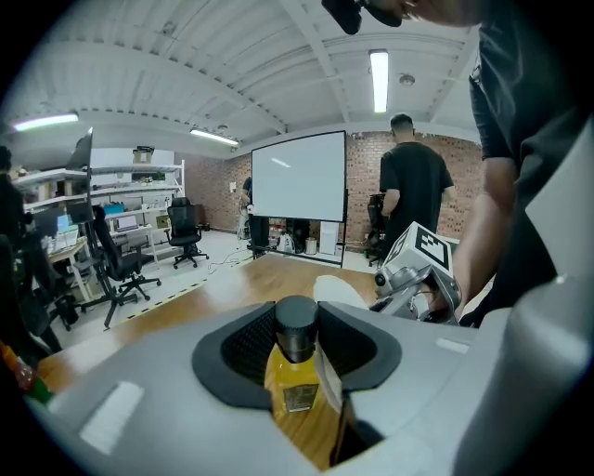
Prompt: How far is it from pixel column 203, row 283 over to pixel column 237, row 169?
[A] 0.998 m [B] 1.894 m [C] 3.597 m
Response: [C]

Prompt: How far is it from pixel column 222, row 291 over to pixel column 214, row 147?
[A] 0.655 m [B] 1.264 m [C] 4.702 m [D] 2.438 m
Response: [C]

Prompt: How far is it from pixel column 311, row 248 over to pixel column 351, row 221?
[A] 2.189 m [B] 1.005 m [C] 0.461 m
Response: [B]

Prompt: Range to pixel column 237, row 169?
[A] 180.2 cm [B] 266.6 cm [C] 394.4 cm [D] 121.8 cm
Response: [C]

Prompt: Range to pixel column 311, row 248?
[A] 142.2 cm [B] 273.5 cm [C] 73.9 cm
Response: [B]

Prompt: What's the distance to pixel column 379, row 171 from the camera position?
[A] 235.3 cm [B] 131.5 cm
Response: [A]

